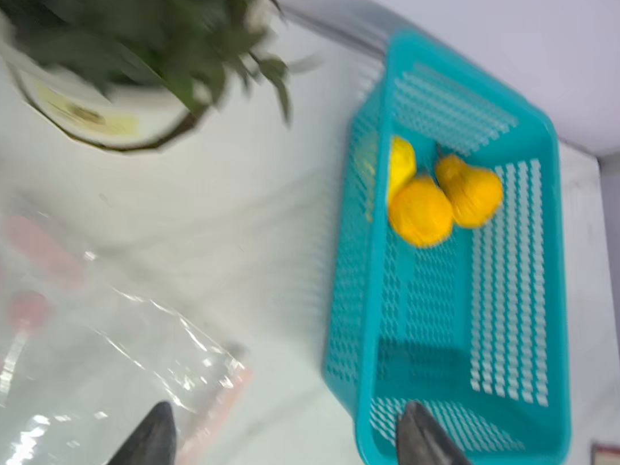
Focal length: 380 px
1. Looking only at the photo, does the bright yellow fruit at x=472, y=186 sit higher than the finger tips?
Yes.
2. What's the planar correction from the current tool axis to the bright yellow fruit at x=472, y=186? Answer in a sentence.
Aligning the claw with the bright yellow fruit at x=472, y=186 in gripper coordinates takes 205 mm to the right and 94 mm down.
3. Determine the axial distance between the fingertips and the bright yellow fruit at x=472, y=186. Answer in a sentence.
The axial distance from the jaws to the bright yellow fruit at x=472, y=186 is 345 mm.
